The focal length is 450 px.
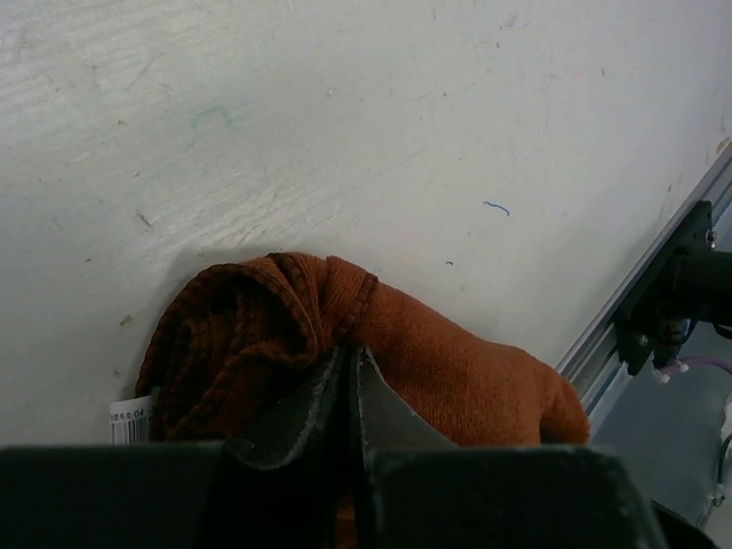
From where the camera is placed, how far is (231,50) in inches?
5.35

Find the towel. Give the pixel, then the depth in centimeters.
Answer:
(456, 365), 15.0 centimeters

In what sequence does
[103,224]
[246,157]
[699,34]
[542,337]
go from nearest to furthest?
[103,224] < [246,157] < [542,337] < [699,34]

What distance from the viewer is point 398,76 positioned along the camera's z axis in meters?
0.18

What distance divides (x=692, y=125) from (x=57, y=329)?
1.647 ft

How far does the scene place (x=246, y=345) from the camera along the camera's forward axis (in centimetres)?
13.0

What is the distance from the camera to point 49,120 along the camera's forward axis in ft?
0.36

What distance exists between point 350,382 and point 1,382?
0.293 feet

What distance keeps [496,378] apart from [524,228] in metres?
0.13

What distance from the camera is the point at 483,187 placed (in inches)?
8.85

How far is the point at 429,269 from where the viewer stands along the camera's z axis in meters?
0.21

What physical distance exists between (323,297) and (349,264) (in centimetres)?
1.6

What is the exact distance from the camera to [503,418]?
14.8 centimetres

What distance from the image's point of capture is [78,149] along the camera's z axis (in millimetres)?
115

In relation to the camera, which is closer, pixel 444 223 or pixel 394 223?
pixel 394 223

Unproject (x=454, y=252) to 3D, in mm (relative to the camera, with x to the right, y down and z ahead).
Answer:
(40, -13, 218)

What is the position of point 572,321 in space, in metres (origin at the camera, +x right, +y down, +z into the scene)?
(0.140, 0.031, 0.312)

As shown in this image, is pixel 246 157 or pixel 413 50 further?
pixel 413 50
